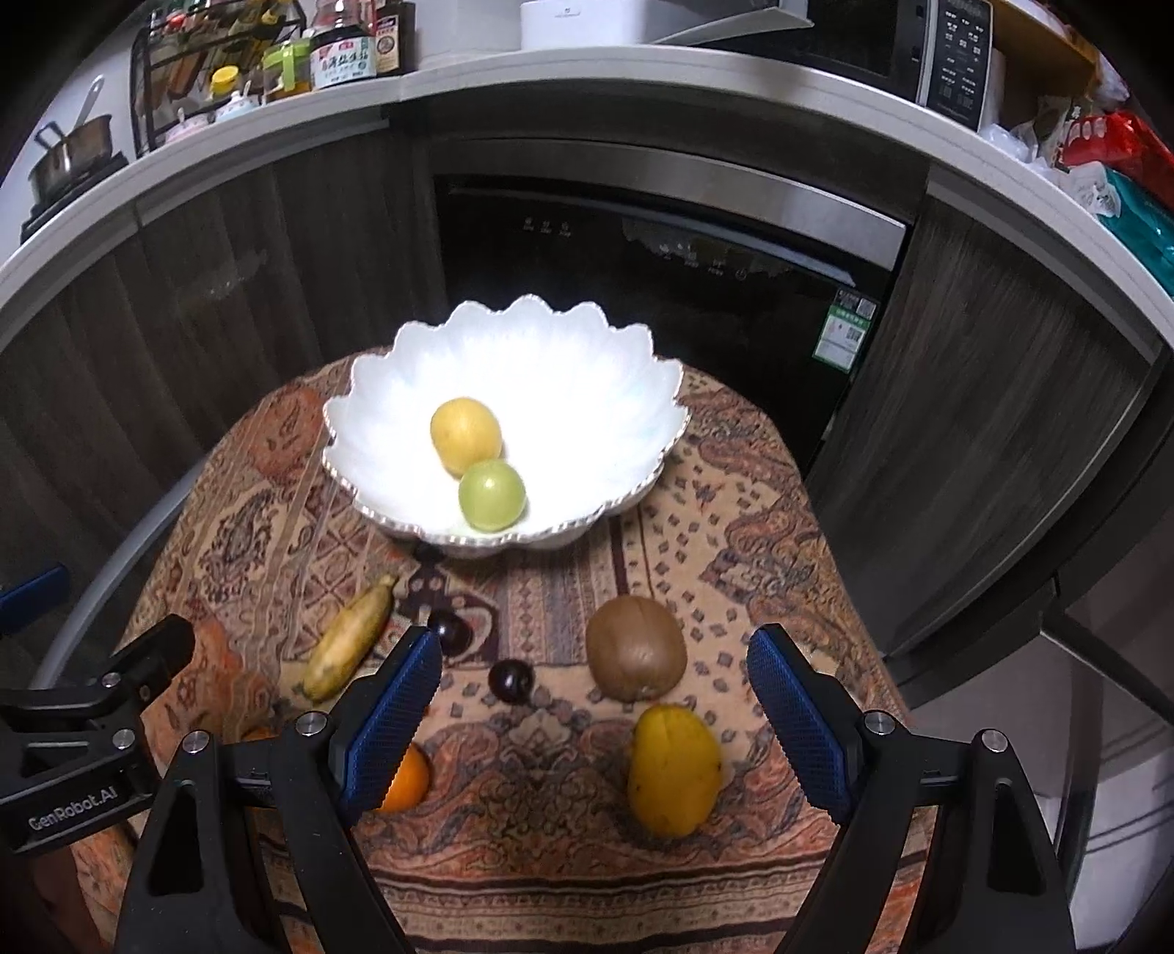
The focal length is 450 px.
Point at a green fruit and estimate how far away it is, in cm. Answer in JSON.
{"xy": [491, 492], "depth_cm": 29.6}
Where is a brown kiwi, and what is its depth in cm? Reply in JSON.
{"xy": [637, 657], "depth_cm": 22.8}
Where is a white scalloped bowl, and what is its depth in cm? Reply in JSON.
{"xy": [580, 395], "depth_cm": 40.2}
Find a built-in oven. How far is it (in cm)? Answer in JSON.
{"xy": [760, 279], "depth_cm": 40.1}
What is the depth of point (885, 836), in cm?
4.3
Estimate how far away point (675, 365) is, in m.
0.35
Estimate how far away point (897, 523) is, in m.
0.50
